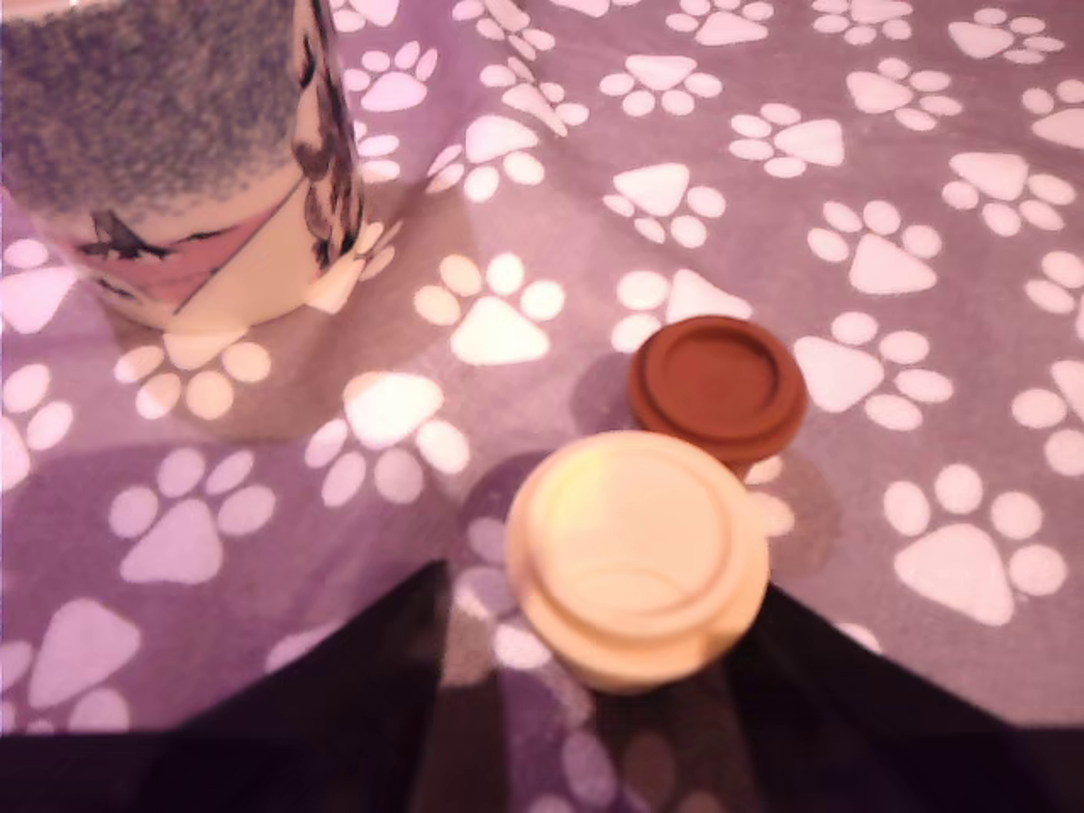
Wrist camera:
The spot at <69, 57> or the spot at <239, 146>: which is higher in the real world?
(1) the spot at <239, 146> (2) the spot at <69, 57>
2
